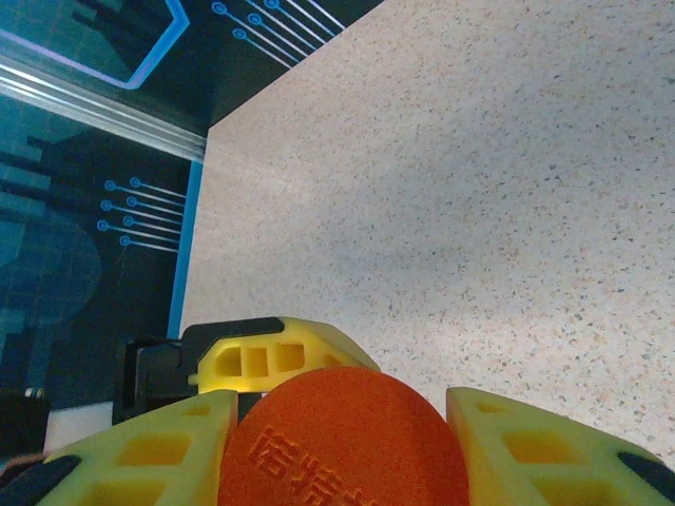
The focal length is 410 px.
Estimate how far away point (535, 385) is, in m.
0.27
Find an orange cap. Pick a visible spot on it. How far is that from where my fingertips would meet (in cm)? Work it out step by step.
Where the fingertips would meet: at (345, 410), depth ~ 9.3 cm
Orange cap: at (341, 436), depth ~ 7.8 cm
Forward = object depth - fingertip depth = 7.8 - 9.3 = -1.5 cm
Right of the fingertips ~ -0.1 cm
Down from the fingertips ~ -0.1 cm
Distance = sqrt(forward**2 + right**2 + down**2) = sqrt((-1.5)**2 + (-0.1)**2 + (-0.1)**2) = 1.5 cm
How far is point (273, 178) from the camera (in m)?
0.57
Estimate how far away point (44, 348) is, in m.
0.63
